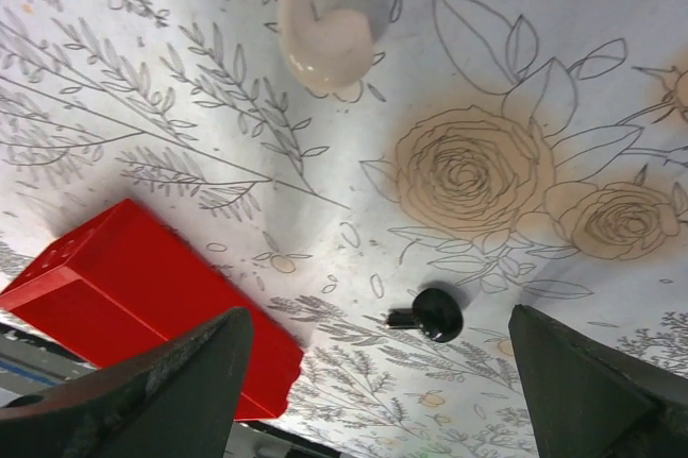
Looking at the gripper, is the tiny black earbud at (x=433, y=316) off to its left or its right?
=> With respect to the fingers, the tiny black earbud at (x=433, y=316) is located on the right.
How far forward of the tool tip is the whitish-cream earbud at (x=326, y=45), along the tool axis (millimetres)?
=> Moving straight along its axis, the tool tip reaches the level of the whitish-cream earbud at (x=326, y=45) after 7 millimetres.
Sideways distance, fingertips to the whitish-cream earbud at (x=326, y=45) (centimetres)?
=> The lateral shift required before the jaws line up with the whitish-cream earbud at (x=326, y=45) is 1 centimetre to the left.
